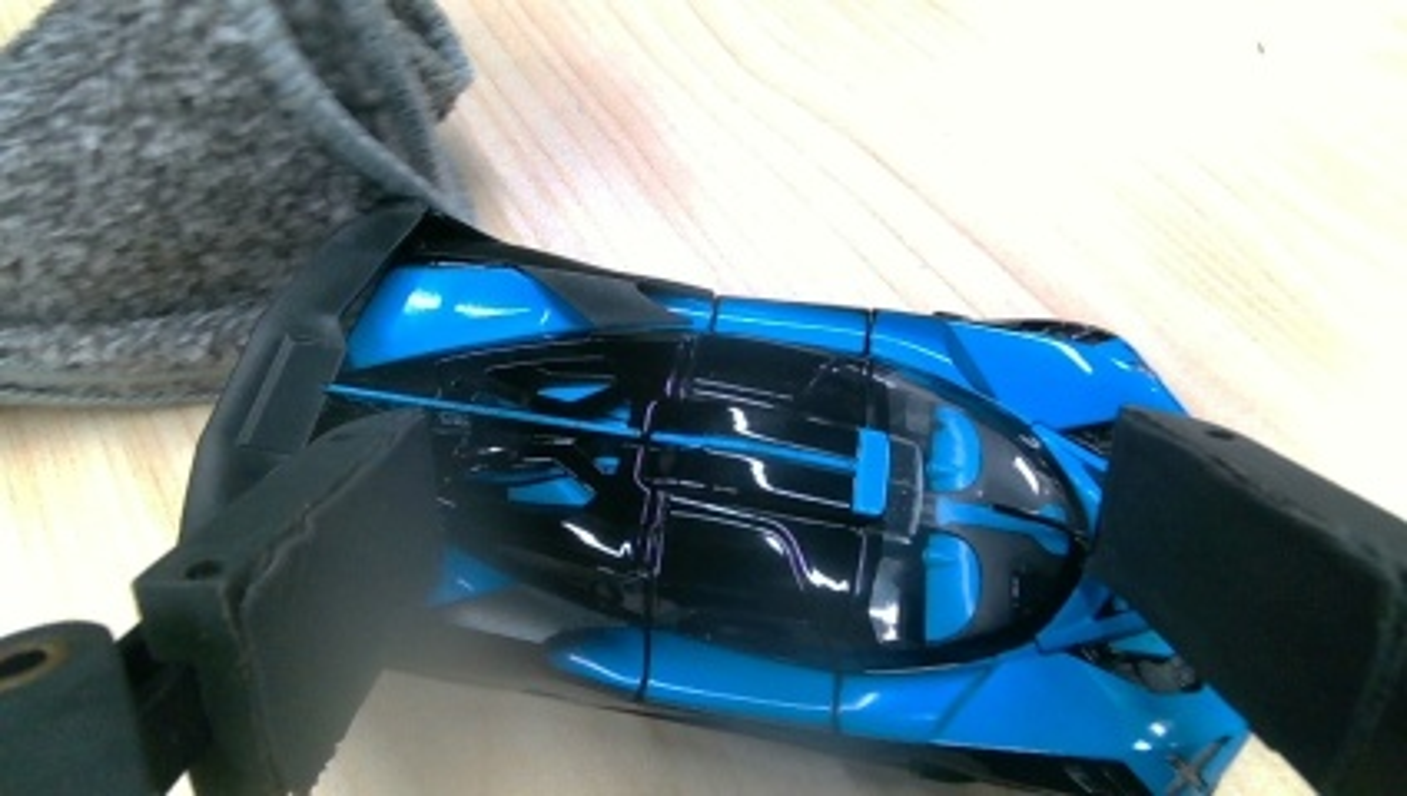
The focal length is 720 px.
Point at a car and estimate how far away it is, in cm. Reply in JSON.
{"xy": [768, 489], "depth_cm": 9.1}
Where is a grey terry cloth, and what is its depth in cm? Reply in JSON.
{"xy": [217, 124], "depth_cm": 10.6}
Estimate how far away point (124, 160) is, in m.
0.107
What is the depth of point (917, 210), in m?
0.153
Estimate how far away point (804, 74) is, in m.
0.173
